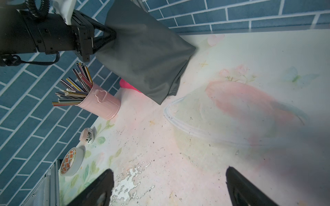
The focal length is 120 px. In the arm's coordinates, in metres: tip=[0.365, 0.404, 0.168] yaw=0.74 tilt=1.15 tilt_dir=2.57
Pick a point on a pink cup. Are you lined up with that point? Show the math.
Pink cup: at (103, 105)
Where the gripper would land if it went straight down: (209, 185)
Gap right in the picture ≈ -0.301 m
Gap up in the picture ≈ 0.228 m
Picture right, in the arm's axes = (cos(yaw), sin(yaw)) = (cos(0.74), sin(0.74)) = (0.738, 0.674)
Picture up, in the arm's axes = (-sin(yaw), cos(yaw)) = (-0.674, 0.738)
Move = gap right × picture right + gap up × picture up = -0.301 × (0.738, 0.674) + 0.228 × (-0.674, 0.738) = (-0.376, -0.035) m
New position = tip + move = (0.365, 0.404) + (-0.376, -0.035) = (-0.011, 0.369) m
Length of the move = √((-0.376)² + (-0.035)²) = 0.378 m
Lined up (within 0.02 m)? 0.378 ≥ 0.02, so no
